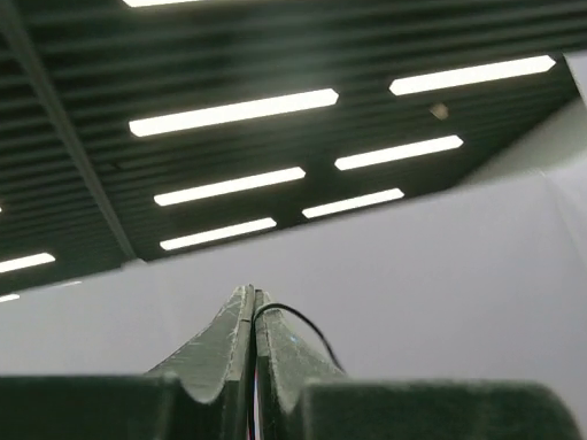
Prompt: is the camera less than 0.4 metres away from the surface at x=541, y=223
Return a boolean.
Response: false

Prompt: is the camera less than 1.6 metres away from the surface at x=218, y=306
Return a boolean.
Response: true

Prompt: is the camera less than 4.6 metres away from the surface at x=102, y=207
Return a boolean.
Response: true

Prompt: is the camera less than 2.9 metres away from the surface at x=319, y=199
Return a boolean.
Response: false

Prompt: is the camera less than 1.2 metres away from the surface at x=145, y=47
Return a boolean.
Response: false

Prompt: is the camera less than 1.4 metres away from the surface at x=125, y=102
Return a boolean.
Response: false

